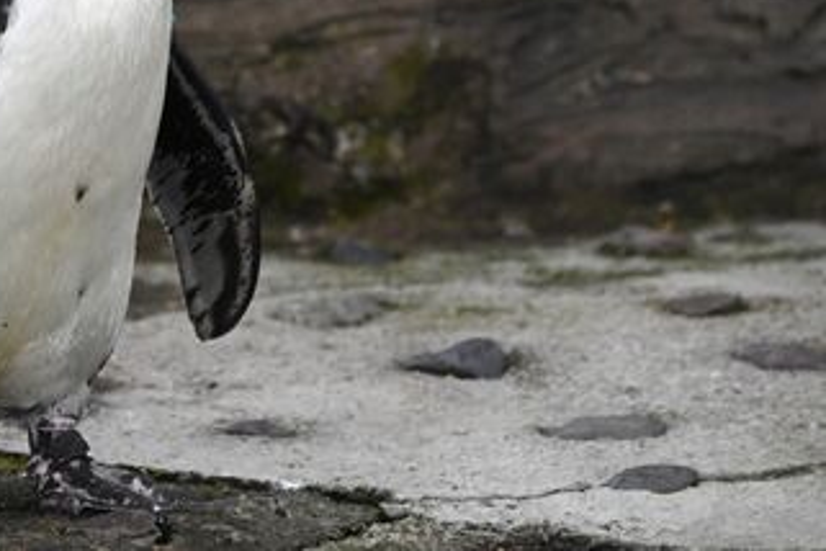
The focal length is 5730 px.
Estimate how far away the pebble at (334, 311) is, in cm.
787.9
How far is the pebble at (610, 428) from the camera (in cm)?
662.5
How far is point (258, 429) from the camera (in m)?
6.766
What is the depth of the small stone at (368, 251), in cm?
875.0
